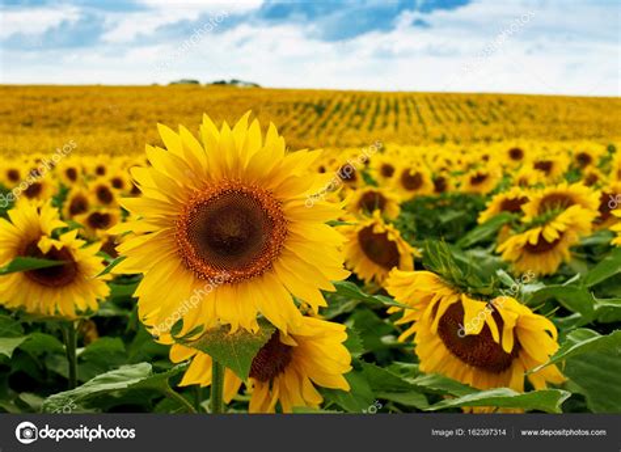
Comparing how far the green leaf at pixel (x=508, y=400) and the sunflower stem at pixel (x=71, y=351) are from the camera, the nearer is the green leaf.
